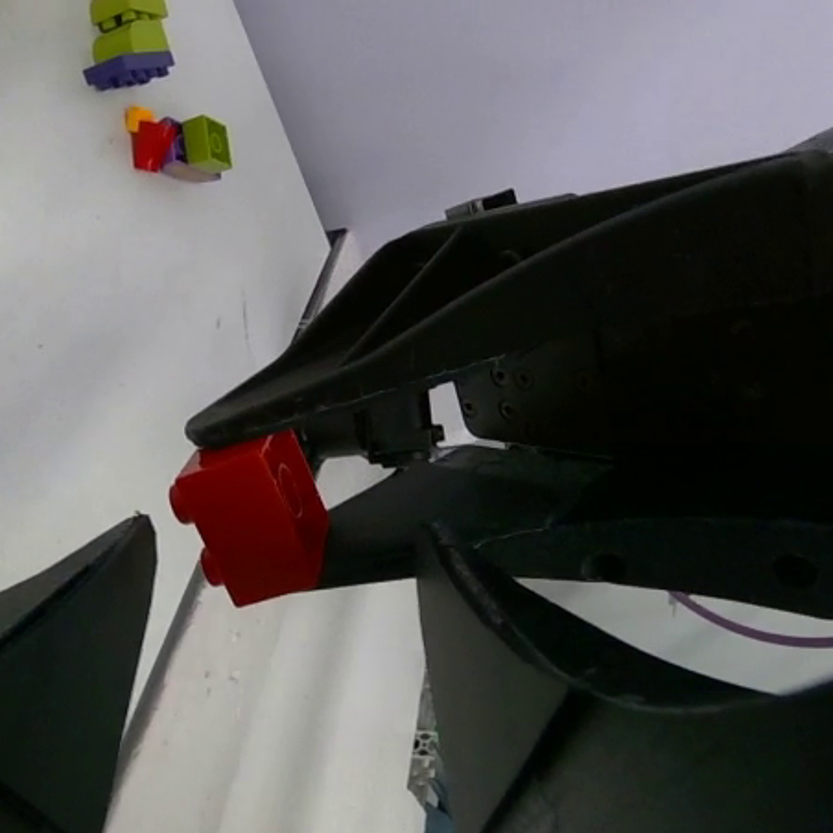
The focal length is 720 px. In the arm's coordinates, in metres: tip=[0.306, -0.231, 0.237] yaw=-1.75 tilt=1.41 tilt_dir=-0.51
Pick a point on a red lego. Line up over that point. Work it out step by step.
Red lego: pixel (255, 516)
Going straight down, the gripper lands at: (282, 532)
Error right in the image: about -0.006 m
Error up in the image: about 0.002 m
Image right, in the arm's axes = (cos(yaw), sin(yaw)) = (cos(-1.75), sin(-1.75)) = (-0.178, -0.984)
Image up, in the arm's axes = (-sin(yaw), cos(yaw)) = (0.984, -0.178)
Move = error right * image right + error up * image up = -0.006 * (-0.178, -0.984) + 0.002 * (0.984, -0.178) = (0.003, 0.006) m
New position = tip + move = (0.306, -0.231) + (0.003, 0.006) = (0.309, -0.225) m
Distance to move = sqrt(0.003^2 + 0.006^2) = 0.007 m
Lined up to begin with (within 0.02 m)? 0.007 < 0.02, so yes
